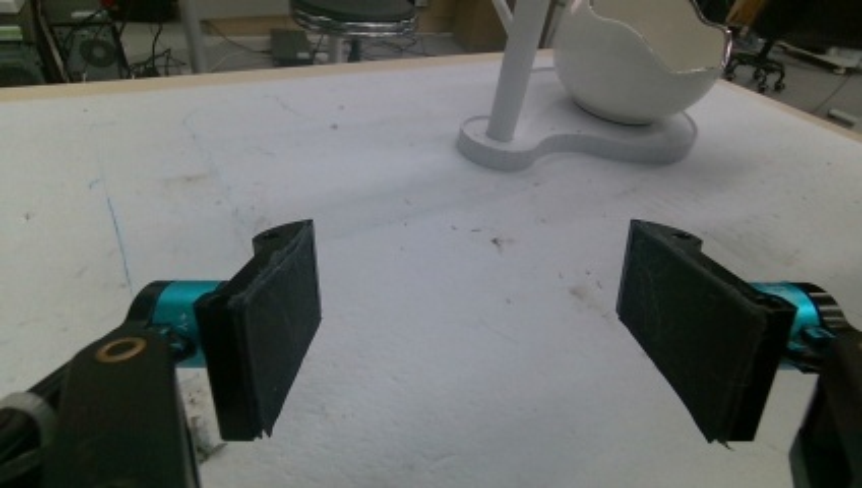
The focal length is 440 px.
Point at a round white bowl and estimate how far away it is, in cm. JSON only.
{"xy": [641, 53], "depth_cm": 31.3}
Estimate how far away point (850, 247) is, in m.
0.301
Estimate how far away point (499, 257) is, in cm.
23.8
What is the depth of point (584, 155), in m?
0.346
